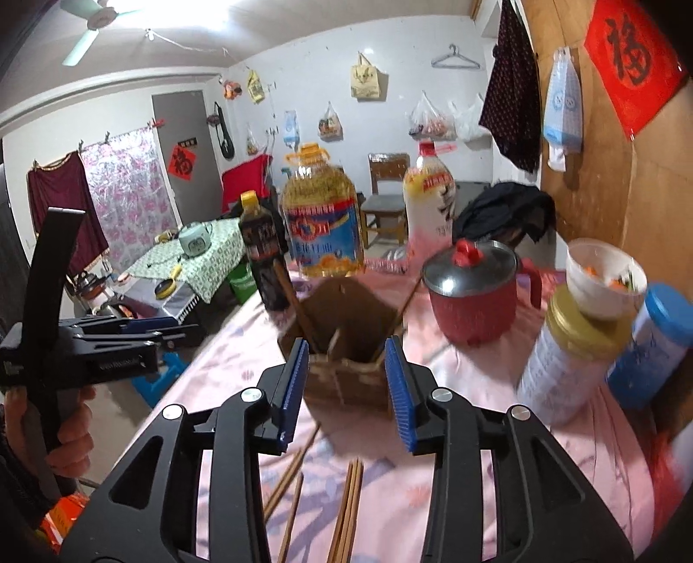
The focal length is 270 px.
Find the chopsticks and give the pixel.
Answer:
(347, 511)

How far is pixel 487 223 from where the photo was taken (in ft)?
2.778

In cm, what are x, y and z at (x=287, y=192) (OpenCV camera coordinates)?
(-13.0, -18.2, 54.7)

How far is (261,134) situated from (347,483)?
9.981 ft

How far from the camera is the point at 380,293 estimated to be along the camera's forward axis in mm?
577

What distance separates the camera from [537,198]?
75.7cm

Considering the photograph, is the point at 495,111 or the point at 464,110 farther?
the point at 464,110

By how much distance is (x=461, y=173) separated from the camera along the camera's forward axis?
7.047 ft

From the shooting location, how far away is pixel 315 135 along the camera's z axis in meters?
2.366

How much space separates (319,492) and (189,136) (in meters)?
3.211

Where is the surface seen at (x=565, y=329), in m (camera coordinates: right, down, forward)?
(0.236, 0.057, 0.213)

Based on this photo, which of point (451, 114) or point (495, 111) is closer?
point (495, 111)

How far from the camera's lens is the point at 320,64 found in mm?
1930

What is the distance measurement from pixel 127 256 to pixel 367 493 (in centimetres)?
250.2

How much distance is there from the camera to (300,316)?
0.343 meters

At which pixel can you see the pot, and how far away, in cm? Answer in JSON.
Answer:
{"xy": [472, 303], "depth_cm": 35.2}

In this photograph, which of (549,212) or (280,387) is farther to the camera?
(549,212)

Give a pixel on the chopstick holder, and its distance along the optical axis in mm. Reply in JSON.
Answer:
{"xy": [347, 377], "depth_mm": 307}

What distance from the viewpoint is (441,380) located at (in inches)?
14.64

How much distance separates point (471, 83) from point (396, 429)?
8.089 feet
